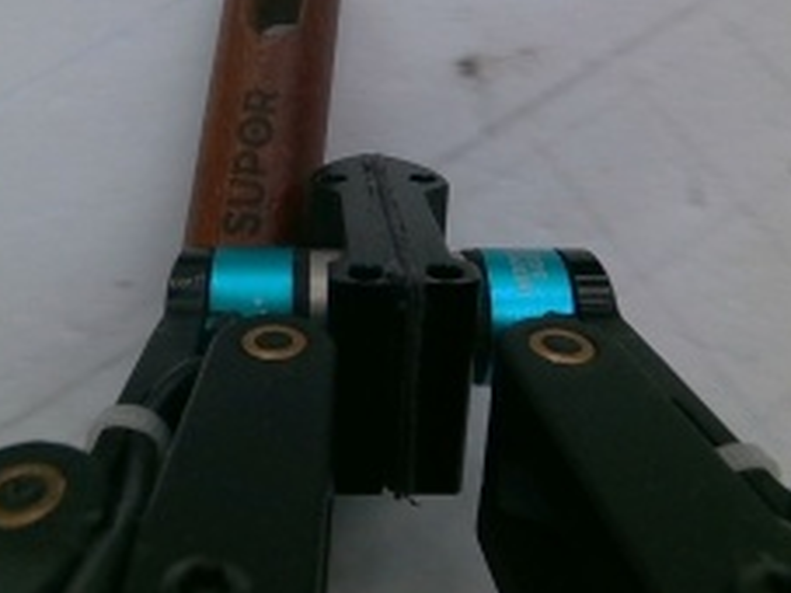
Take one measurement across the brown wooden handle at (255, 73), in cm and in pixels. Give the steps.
Real size ≈ 1.5 cm
Edges: (215, 67), (329, 85)
Size in pixels = √((329 - 215)² + (85 - 67)²) = 115 px
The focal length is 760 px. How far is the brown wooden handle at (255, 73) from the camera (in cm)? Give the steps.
Depth = focal length × real size / size in pixels = 760 × 1.5 / 115 = 9.9 cm
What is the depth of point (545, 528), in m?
0.064
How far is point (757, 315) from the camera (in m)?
0.109
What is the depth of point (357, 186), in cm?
9.2
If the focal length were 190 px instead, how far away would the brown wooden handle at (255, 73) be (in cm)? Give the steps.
Depth = focal length × real size / size in pixels = 190 × 1.5 / 115 = 2.5 cm
